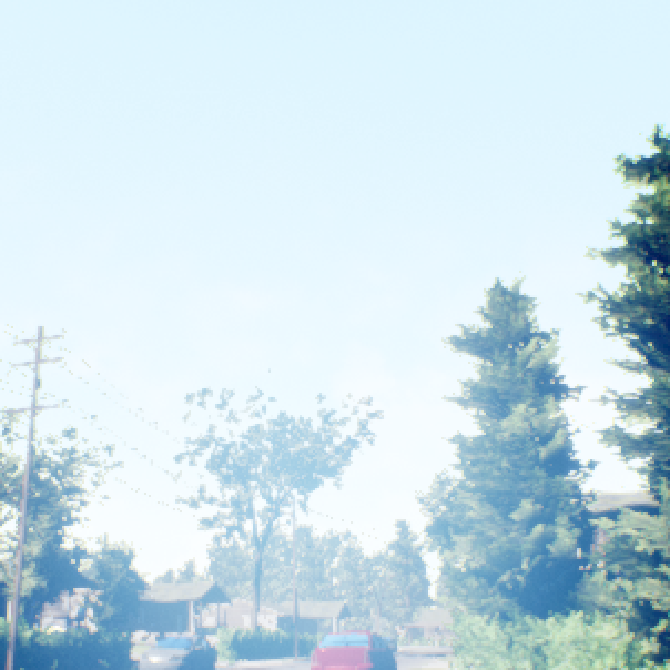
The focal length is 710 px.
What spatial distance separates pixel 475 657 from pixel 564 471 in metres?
6.59

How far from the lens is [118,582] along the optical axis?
34.2 m

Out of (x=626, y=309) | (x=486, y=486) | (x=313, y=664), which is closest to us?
(x=626, y=309)

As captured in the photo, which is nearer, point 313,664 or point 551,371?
point 313,664

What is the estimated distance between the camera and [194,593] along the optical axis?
74.3 m

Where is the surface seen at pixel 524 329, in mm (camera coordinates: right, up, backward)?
(5801, -64, -22977)

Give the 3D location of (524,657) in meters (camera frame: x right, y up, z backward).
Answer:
(4.56, -7.93, -16.69)

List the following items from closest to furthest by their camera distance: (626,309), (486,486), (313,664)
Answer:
(626,309), (313,664), (486,486)

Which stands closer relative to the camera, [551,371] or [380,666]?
[380,666]

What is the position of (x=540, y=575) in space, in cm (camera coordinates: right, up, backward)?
(581, -703, -2006)

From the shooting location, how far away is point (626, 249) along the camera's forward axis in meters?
17.1

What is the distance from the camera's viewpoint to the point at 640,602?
47.7 feet

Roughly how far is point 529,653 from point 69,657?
18528mm

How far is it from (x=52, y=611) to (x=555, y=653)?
62189 mm

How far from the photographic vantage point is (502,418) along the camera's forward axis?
2262cm

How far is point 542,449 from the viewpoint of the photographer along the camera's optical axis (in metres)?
20.2

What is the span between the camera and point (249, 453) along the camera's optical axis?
182 ft

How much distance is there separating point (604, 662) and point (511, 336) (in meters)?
10.6

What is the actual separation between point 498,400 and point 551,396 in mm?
1924

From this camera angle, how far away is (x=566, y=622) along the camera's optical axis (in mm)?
16481

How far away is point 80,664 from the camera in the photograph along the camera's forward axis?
26796 millimetres

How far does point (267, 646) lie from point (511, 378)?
35.9 meters
